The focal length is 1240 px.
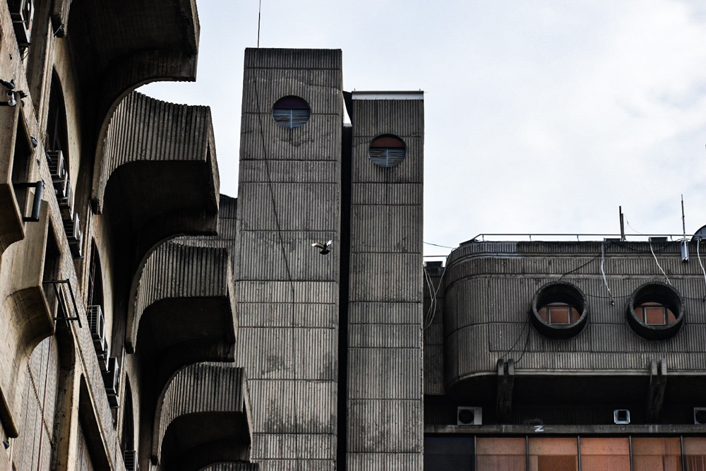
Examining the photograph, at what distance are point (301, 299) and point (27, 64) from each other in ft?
115

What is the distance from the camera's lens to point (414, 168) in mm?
53688

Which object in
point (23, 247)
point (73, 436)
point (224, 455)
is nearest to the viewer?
point (23, 247)

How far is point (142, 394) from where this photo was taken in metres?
27.7

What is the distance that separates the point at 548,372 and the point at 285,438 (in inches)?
446

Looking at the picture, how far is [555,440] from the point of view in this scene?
52.1 metres

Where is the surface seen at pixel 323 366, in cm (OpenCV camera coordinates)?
(-117, 525, 4950)

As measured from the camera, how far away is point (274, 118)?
2104 inches

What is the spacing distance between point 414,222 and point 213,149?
30.7 metres

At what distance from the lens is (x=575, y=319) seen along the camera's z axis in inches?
2090

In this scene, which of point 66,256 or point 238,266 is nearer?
point 66,256

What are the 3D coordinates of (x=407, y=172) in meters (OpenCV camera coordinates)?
(2.37, -2.72, 53.69)

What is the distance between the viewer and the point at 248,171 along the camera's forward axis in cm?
5250

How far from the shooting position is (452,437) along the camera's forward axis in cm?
5231

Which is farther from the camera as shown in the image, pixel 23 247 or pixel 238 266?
pixel 238 266

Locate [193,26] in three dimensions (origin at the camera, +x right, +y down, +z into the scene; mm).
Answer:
(-2531, -3323, 19703)

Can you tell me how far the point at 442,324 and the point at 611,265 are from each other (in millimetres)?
7795

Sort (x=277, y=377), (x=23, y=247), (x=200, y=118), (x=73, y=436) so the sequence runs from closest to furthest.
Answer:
(x=23, y=247), (x=73, y=436), (x=200, y=118), (x=277, y=377)

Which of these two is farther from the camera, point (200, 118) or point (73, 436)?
point (200, 118)

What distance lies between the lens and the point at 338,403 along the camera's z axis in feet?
169

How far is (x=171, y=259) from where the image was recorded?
2548 cm

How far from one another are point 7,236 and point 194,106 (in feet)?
32.1

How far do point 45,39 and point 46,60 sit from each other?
273 millimetres
